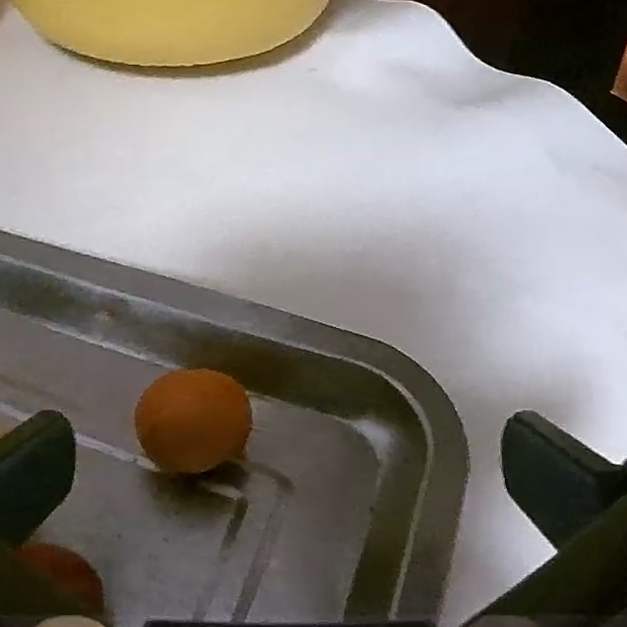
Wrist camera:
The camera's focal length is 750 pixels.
> On a centred gripper, which side is a bumper pad against the small orange located at (x=194, y=416) least needed, left or right?
Right.
> Does moving the small orange located at (x=194, y=416) to the image centre require increasing its x-coordinate?
Yes.
